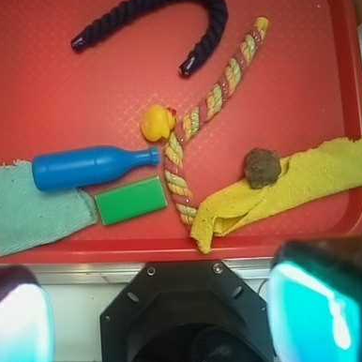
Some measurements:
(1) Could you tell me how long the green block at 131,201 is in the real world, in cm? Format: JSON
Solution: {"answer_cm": 6}
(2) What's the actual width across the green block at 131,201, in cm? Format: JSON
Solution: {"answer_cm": 3}
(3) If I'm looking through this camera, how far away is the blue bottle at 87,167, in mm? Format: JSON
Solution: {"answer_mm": 267}
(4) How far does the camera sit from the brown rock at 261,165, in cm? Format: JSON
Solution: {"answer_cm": 28}
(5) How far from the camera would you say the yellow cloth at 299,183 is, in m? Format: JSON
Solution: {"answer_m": 0.29}
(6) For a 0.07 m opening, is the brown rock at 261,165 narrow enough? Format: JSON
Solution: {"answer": true}
